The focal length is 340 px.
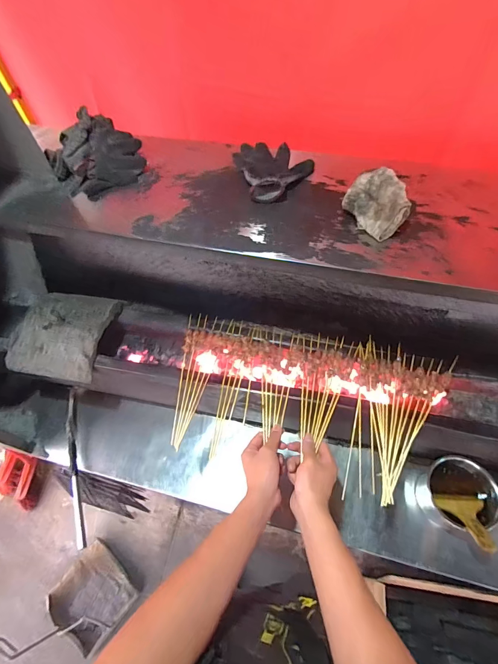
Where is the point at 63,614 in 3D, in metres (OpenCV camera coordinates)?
(-0.679, 1.031, 1.228)

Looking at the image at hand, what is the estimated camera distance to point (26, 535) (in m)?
1.355

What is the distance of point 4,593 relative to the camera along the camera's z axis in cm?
125.7

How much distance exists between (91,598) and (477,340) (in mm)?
1562

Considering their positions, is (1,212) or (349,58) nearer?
(1,212)

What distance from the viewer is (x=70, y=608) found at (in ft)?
4.066

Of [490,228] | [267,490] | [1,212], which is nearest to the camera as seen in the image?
[267,490]

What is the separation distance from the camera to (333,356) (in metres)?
0.701

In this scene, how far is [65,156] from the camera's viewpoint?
68.8 cm

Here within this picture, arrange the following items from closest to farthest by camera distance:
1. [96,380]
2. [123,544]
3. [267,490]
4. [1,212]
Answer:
[267,490] < [1,212] < [96,380] < [123,544]

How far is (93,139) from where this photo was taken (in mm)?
698

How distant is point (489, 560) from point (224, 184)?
0.934 meters

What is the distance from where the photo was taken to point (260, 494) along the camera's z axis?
1.699 ft

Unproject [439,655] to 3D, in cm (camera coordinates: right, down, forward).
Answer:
(59.0, 100.2, 104.0)

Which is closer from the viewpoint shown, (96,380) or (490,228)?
(490,228)

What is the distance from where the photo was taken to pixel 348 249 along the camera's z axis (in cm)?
59.8

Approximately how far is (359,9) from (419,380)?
0.991m

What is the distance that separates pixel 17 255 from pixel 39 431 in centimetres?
43.8

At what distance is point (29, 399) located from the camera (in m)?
0.913

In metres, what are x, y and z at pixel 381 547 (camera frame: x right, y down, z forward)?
(0.276, 0.447, 0.698)

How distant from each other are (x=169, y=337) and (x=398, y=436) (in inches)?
21.86

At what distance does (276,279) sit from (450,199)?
382 mm
